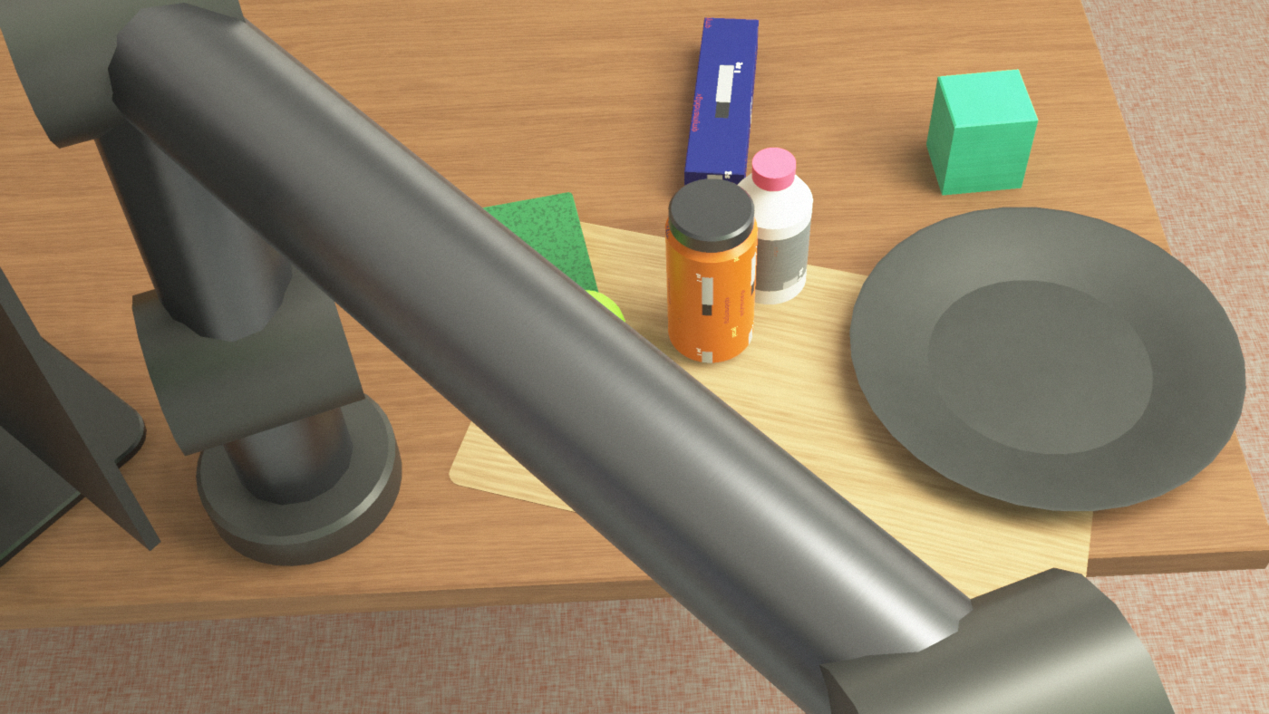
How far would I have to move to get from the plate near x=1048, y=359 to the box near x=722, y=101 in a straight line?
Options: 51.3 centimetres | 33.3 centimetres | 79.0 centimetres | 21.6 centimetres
33.3 centimetres

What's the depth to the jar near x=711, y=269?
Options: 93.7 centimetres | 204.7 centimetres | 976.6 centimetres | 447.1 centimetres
93.7 centimetres

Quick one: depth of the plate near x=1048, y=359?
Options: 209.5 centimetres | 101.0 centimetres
101.0 centimetres

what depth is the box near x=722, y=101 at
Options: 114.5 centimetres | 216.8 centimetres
114.5 centimetres

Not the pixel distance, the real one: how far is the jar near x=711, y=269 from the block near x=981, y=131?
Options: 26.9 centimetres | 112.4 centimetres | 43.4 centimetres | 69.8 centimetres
26.9 centimetres

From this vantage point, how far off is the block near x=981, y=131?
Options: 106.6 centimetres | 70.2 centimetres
106.6 centimetres

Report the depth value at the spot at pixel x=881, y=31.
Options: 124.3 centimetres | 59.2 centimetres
124.3 centimetres

